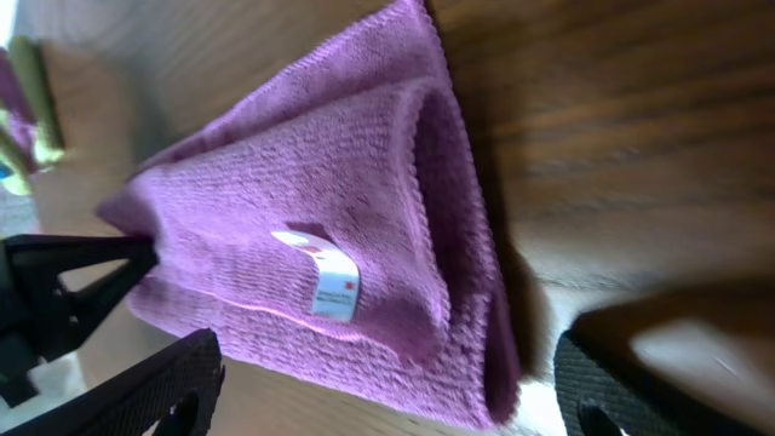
Query: Find the displacement vector from the gripper fingertips to the small white tag, in inches, with components along the camera axes, x right, y down, z forward.
Result: [-0.6, -0.3, 1.3]
